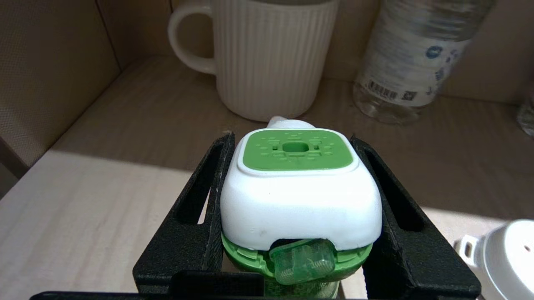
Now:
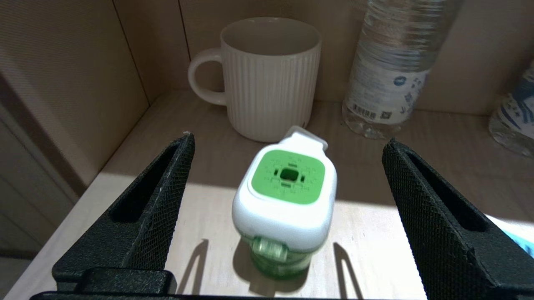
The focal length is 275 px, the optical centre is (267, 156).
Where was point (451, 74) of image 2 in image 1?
[482, 53]
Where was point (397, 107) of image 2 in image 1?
[424, 86]
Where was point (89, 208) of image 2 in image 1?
[26, 197]
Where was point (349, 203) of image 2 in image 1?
hidden
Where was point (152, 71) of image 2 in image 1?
[124, 28]
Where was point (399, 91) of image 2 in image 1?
[430, 65]
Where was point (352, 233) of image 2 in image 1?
hidden
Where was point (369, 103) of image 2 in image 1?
[390, 80]
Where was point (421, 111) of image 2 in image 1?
[439, 96]
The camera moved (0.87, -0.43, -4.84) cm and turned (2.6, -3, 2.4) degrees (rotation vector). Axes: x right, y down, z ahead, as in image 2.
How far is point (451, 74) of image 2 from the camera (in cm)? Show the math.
Match in image 1: (482, 53)
Lens distortion: small
Corrected for the turn = (482, 53) rotated by (-2.6, 3, -2.4) degrees = (498, 54)
Shift in x = 498 - 451 = 47 px
Pixels from centre = 498 - 267 = 231 px
Depth = (focal length × move right - pixels from centre × move ahead) / shift = (275 × 0.87 - 231 × (-4.84)) / 47 = (239.25 - (-1118.04)) / 47 = 1357.29 / 47 = 28.9 cm
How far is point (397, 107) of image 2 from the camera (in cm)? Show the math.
Match in image 1: (424, 86)
Lens distortion: small
Corrected for the turn = (424, 86) rotated by (-2.6, 3, -2.4) degrees = (439, 90)
Shift in x = 439 - 397 = 42 px
Pixels from centre = 439 - 267 = 172 px
Depth = (focal length × move right - pixels from centre × move ahead) / shift = (275 × 0.87 - 172 × (-4.84)) / 42 = (239.25 - (-832.48)) / 42 = 1071.73 / 42 = 25.5 cm
